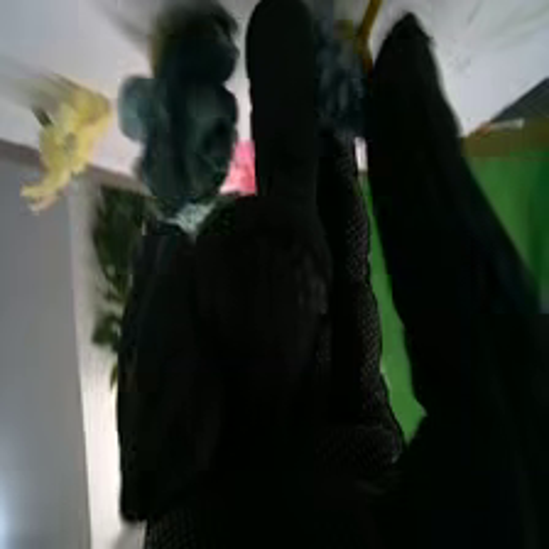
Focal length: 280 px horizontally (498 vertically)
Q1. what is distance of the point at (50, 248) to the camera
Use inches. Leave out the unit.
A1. 99.4

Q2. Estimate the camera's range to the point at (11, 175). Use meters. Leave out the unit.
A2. 2.524

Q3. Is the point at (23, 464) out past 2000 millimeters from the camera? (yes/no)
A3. yes

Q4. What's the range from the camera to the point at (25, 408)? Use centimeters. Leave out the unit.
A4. 256.3

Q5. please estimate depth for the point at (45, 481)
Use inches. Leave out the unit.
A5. 101.2

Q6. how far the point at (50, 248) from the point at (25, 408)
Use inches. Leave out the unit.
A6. 34.4

